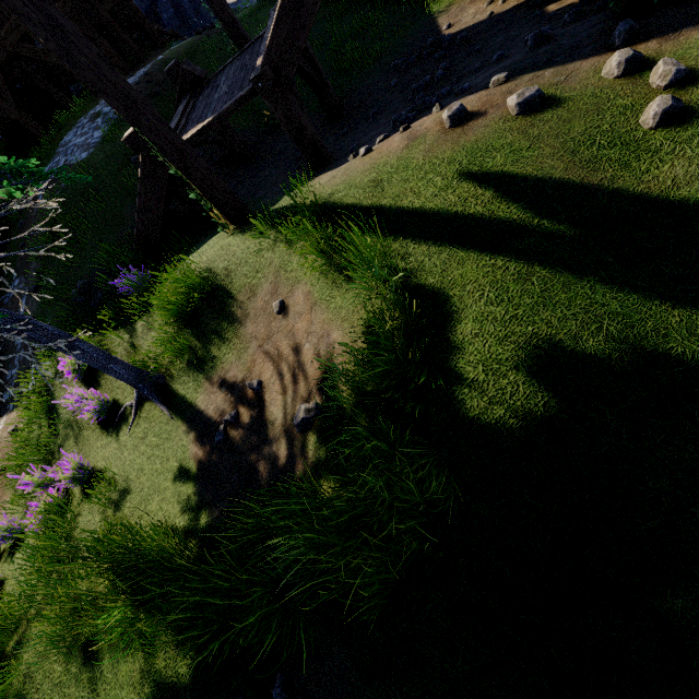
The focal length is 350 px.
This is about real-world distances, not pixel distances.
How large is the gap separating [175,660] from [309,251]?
454 cm

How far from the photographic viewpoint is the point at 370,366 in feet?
11.5

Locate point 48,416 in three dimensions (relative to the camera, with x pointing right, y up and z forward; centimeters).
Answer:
(-689, -154, 800)

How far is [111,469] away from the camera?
604 centimetres

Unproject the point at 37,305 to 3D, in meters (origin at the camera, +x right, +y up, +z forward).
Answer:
(-8.94, 1.27, 10.02)

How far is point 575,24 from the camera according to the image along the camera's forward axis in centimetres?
495

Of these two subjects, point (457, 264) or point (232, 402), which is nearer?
point (457, 264)

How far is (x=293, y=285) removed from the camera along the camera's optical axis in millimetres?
4871

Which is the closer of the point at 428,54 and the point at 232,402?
the point at 232,402

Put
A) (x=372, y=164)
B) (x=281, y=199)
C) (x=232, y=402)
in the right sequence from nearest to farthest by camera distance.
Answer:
(x=372, y=164) → (x=232, y=402) → (x=281, y=199)

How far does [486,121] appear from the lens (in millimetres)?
4094

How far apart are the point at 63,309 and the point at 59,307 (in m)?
0.75

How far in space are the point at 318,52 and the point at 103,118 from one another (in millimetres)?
8148

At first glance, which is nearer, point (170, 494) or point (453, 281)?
point (453, 281)

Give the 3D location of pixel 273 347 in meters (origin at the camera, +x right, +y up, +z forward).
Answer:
(-1.08, 0.02, 4.97)

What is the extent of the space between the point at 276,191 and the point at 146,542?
646cm

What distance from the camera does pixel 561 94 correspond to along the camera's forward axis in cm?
389

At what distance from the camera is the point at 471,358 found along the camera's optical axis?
3.10m

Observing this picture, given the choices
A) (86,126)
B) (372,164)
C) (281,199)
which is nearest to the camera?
(372,164)

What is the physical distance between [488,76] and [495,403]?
4.77 metres

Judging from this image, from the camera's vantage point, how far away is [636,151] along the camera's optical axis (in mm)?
3293

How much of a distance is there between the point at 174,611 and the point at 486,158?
551 centimetres

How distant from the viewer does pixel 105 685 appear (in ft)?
12.0
